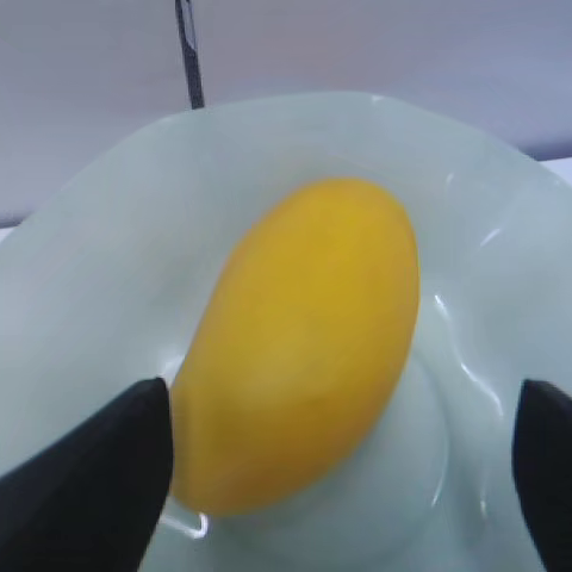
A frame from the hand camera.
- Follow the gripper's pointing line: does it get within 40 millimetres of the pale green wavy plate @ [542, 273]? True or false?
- False
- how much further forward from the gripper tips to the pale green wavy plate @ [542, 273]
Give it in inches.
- Approx. 3.3 inches
